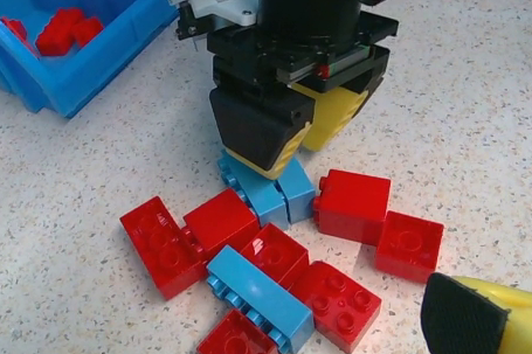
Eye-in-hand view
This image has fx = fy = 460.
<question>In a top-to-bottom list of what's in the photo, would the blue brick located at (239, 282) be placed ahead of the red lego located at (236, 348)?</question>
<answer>yes</answer>
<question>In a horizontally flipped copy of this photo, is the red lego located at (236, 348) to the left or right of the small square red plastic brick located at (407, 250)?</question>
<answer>right</answer>
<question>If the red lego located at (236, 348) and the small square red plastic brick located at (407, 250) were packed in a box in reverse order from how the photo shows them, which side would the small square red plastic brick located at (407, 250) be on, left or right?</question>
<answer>left</answer>
